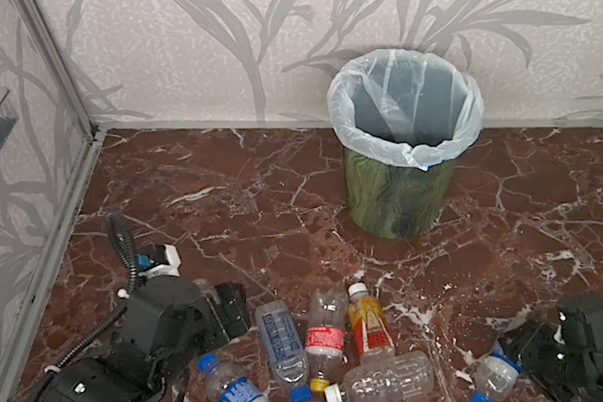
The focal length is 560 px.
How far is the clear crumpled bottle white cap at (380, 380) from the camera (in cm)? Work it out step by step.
Endpoints: (325, 389), (435, 371)
True size ≈ 16.8 cm
Size in the image = √((435 - 325)² + (389 - 371)²) = 111 px
Distance = focal length × true size / size in the image = 560 × 16.8 / 111 = 84.8 cm
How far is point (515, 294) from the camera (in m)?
0.980
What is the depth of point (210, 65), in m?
1.169
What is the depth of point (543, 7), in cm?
107.1
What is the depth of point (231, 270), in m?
1.013
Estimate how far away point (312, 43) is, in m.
1.128
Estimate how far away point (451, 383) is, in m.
0.879
